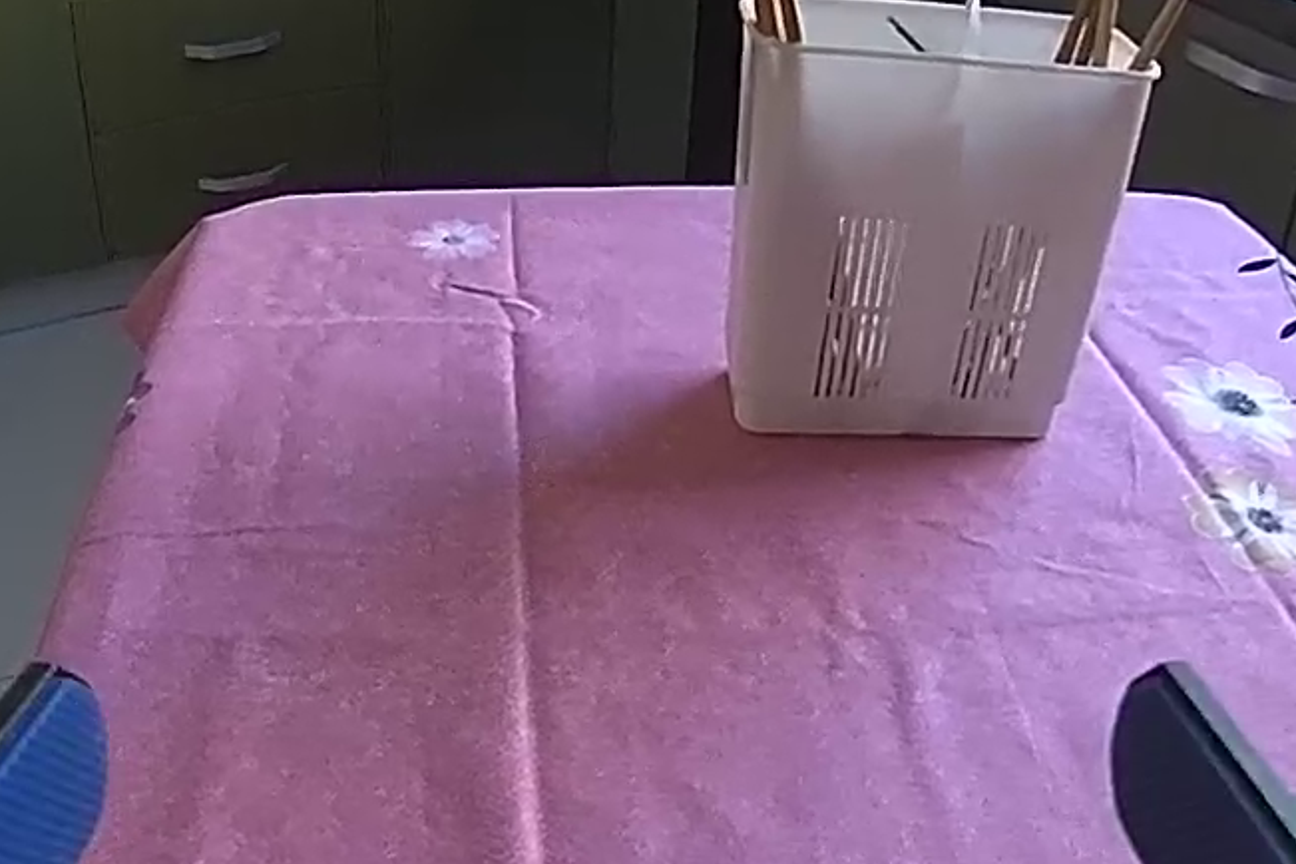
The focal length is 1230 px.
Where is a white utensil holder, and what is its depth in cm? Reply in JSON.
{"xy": [922, 214], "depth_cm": 41.6}
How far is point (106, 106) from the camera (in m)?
1.726
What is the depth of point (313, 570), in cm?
39.8
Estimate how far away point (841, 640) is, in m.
0.379
